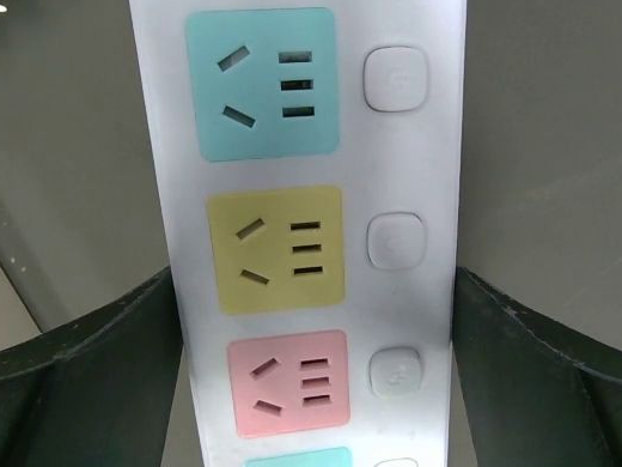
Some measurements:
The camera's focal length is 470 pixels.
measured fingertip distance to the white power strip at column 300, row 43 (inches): 3
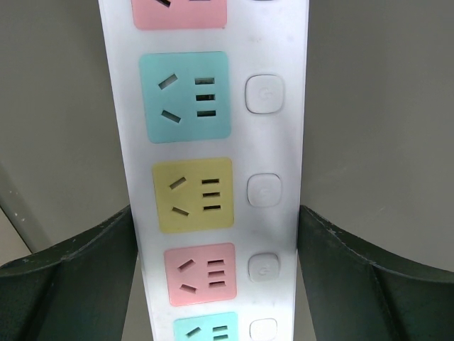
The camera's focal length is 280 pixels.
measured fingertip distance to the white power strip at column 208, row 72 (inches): 3
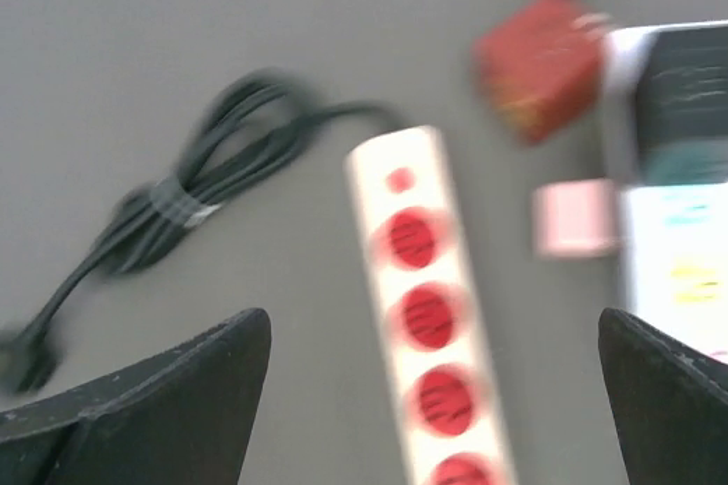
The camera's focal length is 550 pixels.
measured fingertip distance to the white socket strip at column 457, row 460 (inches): 6
